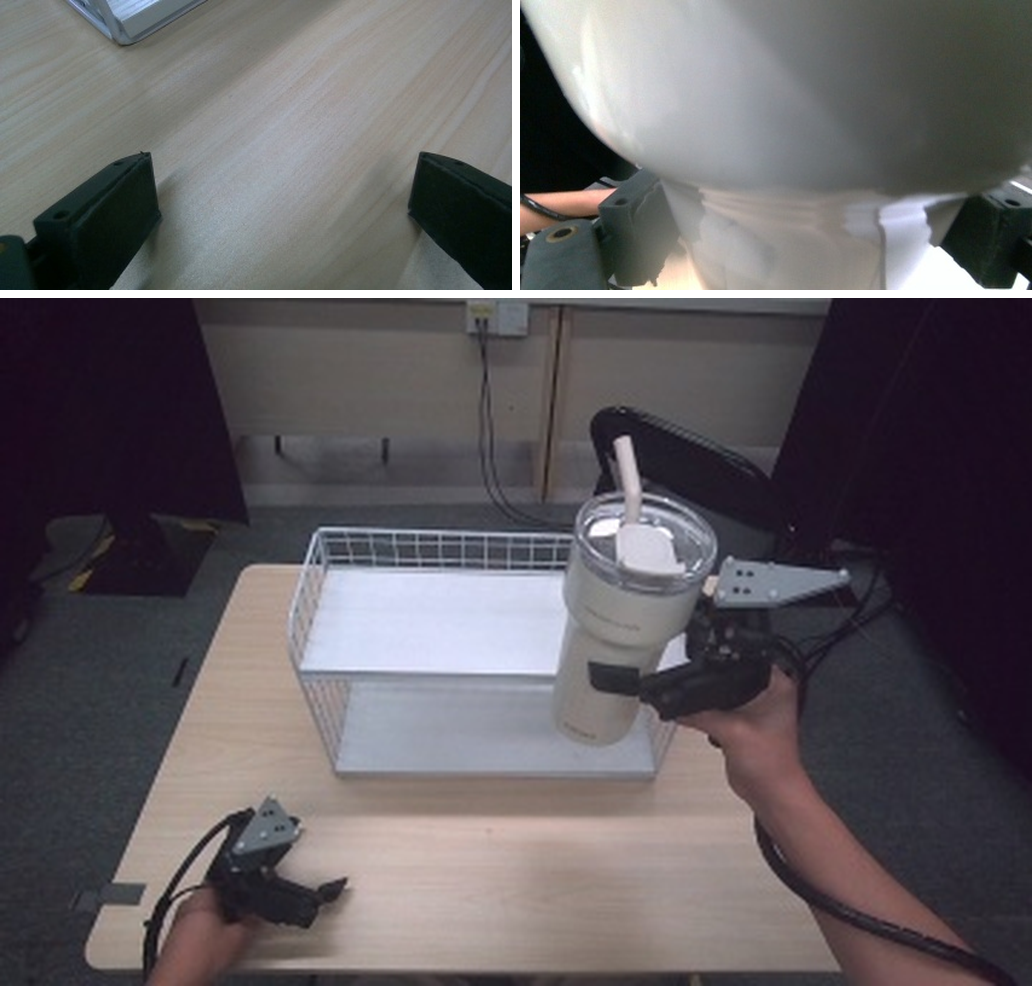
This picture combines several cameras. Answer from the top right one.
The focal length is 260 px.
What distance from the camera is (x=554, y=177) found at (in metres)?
1.259

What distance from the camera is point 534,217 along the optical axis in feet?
1.345

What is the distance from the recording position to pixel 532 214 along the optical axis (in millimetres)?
408

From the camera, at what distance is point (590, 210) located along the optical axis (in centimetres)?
44.7

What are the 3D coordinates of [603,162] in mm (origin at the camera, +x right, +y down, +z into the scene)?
(-974, 95, 1472)

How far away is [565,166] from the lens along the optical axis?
129.9cm

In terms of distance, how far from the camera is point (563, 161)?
1.283 meters

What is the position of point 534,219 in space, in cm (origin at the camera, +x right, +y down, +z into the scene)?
(-37.8, 11.6, 41.0)

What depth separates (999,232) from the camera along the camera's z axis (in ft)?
0.208

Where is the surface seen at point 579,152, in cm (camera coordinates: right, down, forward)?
(-101.7, 3.7, 135.5)

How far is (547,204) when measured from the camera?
0.420 metres

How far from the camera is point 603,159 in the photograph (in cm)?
147.0
